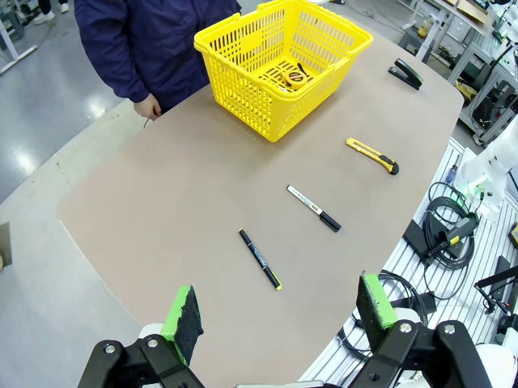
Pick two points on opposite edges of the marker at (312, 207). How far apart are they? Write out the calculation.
True size ≈ 13.7 cm
Endpoints: (287, 186), (339, 229)
Size in the image = √((339 - 287)² + (229 - 186)²) = 67 px
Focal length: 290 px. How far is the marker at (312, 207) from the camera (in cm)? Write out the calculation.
Depth = focal length × true size / size in the image = 290 × 13.7 / 67 = 59.3 cm
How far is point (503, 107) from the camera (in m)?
1.795
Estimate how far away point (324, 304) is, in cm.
50.6
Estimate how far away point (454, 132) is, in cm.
202.1
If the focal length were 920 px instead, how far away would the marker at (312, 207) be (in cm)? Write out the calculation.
Depth = focal length × true size / size in the image = 920 × 13.7 / 67 = 188.1 cm
